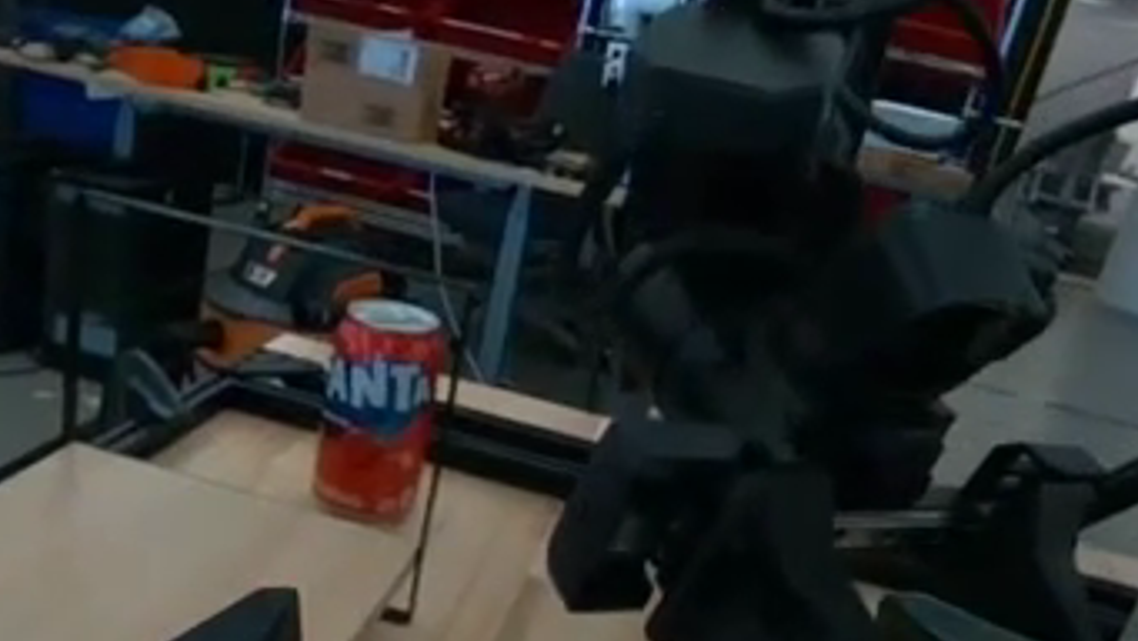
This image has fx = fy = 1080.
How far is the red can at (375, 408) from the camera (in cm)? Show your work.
Real size ≈ 6.3 cm
Opposite edges: (326, 400), (431, 419)
Apparent size = √((431 − 326)² + (419 − 400)²) = 107 px
Distance from the camera = focal length × real size ÷ apparent size = 1080 × 6.3 ÷ 107 = 63.6 cm
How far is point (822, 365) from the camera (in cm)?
30.1
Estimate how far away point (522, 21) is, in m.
3.482
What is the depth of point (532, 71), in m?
3.186
